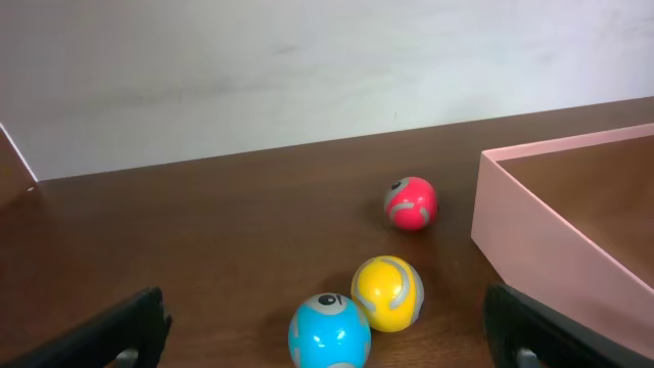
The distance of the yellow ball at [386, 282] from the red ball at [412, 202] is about 4.7 inches.
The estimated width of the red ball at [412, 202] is 2.2 inches.
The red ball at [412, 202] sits 13.7 inches from the camera.
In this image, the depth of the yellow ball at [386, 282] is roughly 9.8 inches.
